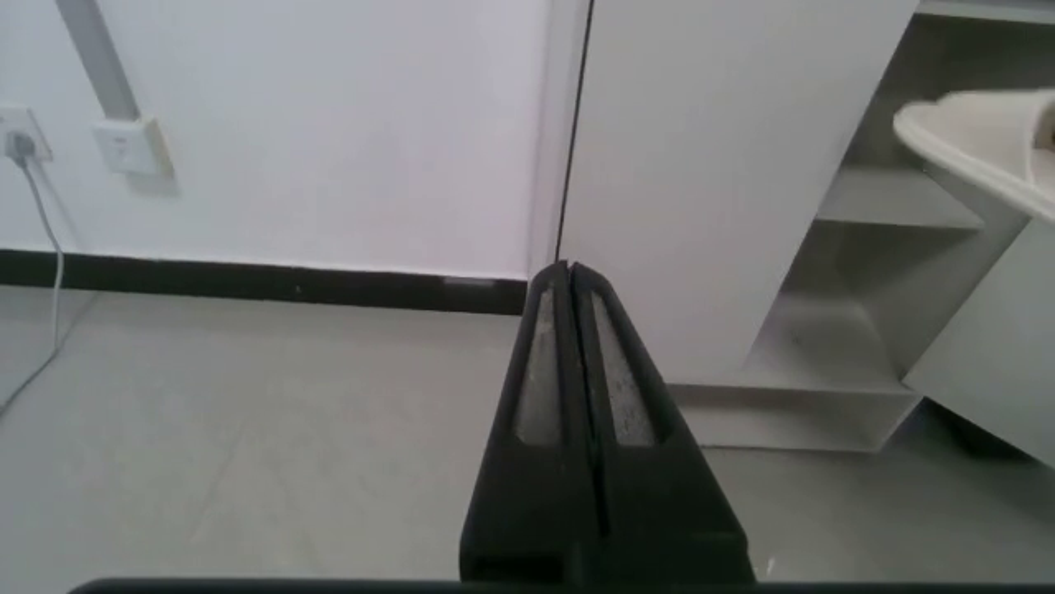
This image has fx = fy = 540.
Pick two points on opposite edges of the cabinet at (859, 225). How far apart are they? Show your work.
Physical span ~ 37.7 cm
Edges: (566, 225), (1024, 225)
Span in pixels = 1024 - 566 = 458 px
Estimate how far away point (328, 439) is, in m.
0.570
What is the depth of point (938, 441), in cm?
64.9
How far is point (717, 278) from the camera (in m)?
0.449
